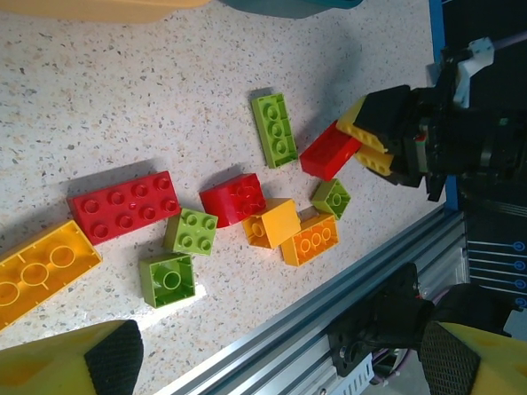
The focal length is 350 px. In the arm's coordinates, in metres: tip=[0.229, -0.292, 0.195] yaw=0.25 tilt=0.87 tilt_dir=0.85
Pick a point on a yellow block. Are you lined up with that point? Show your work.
Yellow block: pixel (51, 261)
Spot straight below the gripper: (99, 263)
Error right in the image ≈ -0.026 m
Error up in the image ≈ 0.004 m
Image right, in the arm's axes = (cos(yaw), sin(yaw)) = (cos(0.25), sin(0.25)) = (0.969, 0.247)
Image up, in the arm's axes = (-sin(yaw), cos(yaw)) = (-0.247, 0.969)
Move = error right × image right + error up × image up = -0.026 × (0.969, 0.247) + 0.004 × (-0.247, 0.969) = (-0.026, -0.003) m
Target = tip + move = (0.229, -0.292) + (-0.026, -0.003) = (0.203, -0.295) m
Length of the move = √((-0.026)² + (-0.003)²) = 0.026 m
Lined up (within 0.02 m)? 0.026 ≥ 0.02, so no
